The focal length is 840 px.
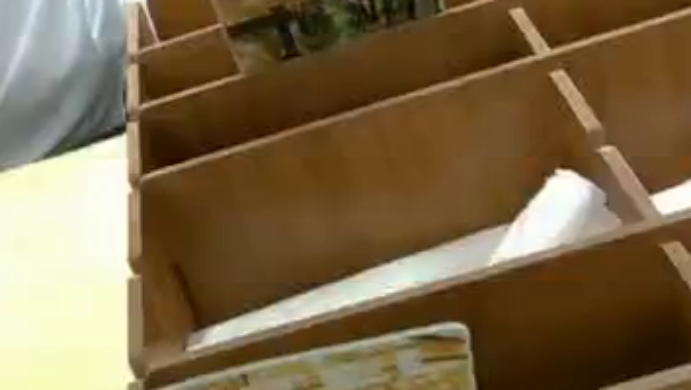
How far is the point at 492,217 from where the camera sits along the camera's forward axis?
0.18 metres

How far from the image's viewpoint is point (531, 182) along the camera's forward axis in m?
0.18

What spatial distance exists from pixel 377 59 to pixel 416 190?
32 mm

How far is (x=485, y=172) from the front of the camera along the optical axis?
0.588ft

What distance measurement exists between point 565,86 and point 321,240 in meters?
0.06

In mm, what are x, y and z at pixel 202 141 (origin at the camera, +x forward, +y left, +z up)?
(197, 34, 13)

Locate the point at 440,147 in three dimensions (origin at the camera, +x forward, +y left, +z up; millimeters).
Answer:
(177, -19, 10)

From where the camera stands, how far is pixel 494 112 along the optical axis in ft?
0.57

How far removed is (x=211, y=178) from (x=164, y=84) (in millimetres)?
49

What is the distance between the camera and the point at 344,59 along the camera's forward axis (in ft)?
0.62

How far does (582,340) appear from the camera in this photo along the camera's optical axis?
0.14 m

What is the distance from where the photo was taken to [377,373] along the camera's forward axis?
10.4cm

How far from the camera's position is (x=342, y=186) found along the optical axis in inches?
7.07

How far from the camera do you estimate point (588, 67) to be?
6.76 inches

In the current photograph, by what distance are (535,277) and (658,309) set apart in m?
0.02

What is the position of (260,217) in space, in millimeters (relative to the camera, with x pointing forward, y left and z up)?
(182, 19, -5)
